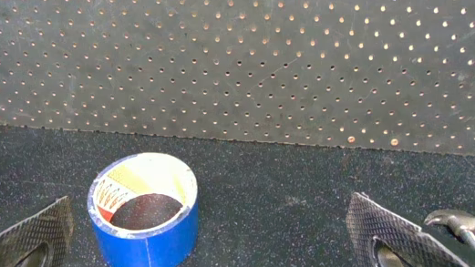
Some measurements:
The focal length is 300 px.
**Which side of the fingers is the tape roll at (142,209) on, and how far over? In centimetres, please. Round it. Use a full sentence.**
Laterally, the tape roll at (142,209) lies away from the gripper tips by 7 centimeters left.

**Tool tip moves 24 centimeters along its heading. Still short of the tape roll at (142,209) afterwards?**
nope

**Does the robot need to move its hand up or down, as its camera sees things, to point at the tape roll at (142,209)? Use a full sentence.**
Judging by the wrist camera, the tool tip reaches alignment with the tape roll at (142,209) by moving down.

